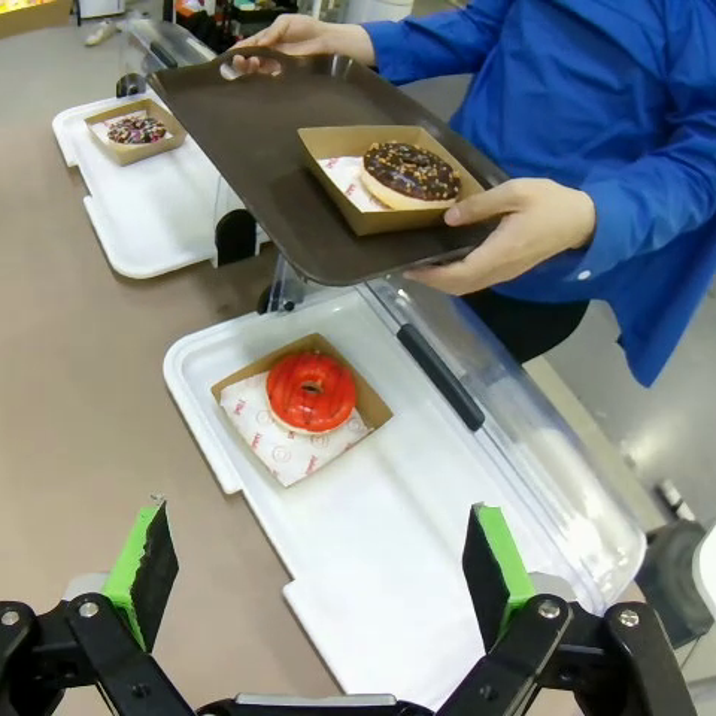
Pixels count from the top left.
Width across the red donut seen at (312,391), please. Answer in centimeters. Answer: 9.0cm
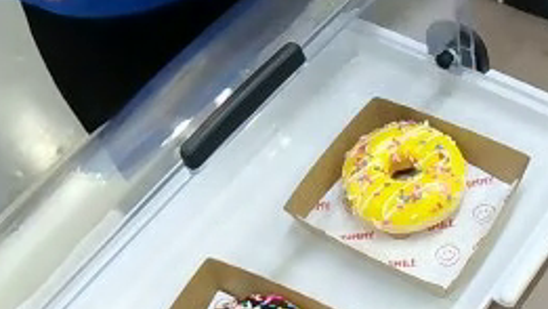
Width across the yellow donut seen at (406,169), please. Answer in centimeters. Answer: 9.1cm
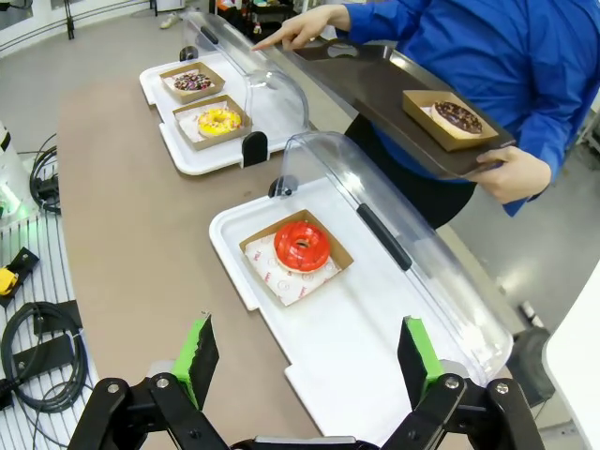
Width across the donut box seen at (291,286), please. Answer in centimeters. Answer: 13.6cm
